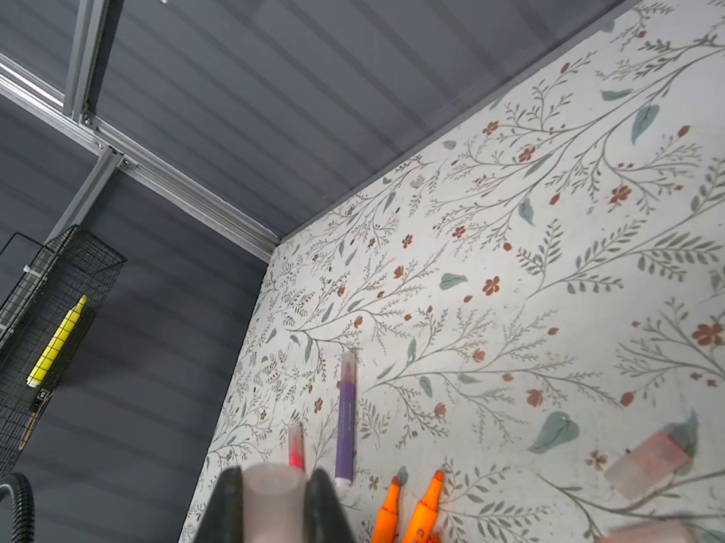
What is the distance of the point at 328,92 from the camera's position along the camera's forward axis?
569 millimetres

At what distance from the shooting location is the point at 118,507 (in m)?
0.570

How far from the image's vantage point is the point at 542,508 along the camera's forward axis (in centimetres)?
27.3

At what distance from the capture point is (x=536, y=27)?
0.469 metres

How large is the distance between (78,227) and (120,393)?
10.74 inches

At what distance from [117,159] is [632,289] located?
0.784m

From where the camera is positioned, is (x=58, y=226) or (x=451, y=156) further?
(x=58, y=226)

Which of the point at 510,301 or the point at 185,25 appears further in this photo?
the point at 185,25

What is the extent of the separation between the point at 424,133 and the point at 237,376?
1.588 ft

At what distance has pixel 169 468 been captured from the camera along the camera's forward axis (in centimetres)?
63.6

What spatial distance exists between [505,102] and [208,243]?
589mm

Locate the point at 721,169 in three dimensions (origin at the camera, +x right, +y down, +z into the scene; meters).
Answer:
(0.214, -0.059, 0.298)

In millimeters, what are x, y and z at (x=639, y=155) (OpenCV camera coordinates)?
(196, -80, 342)

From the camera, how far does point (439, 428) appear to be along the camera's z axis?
1.150 feet

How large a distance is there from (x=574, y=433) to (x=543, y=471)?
0.097 feet

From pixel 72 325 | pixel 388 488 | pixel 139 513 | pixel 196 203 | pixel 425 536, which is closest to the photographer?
pixel 425 536

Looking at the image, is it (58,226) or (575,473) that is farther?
(58,226)

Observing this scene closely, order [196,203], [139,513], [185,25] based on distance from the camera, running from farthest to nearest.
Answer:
[196,203] > [139,513] > [185,25]

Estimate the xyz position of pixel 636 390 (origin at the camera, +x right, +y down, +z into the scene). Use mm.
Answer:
(153, 64, 271)

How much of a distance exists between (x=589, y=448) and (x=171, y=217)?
0.747m

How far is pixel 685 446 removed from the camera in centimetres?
24.5

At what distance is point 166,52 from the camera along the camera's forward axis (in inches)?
21.62

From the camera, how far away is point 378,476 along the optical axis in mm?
370
